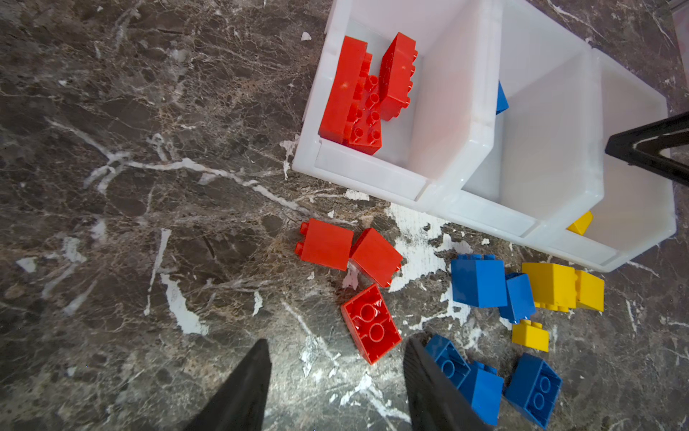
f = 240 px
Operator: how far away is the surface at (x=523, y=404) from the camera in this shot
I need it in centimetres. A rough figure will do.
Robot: Its depth is about 22 cm.
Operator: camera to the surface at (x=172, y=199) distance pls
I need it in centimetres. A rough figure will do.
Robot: Looks like 18 cm.
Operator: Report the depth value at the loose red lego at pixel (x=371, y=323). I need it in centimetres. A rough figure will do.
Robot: The depth is 19 cm.
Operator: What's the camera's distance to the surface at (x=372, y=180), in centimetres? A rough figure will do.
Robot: Roughly 19 cm.
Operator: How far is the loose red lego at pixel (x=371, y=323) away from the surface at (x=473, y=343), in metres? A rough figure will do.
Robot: Best guess: 0.12 m.
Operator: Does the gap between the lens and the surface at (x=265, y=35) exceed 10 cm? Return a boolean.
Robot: true
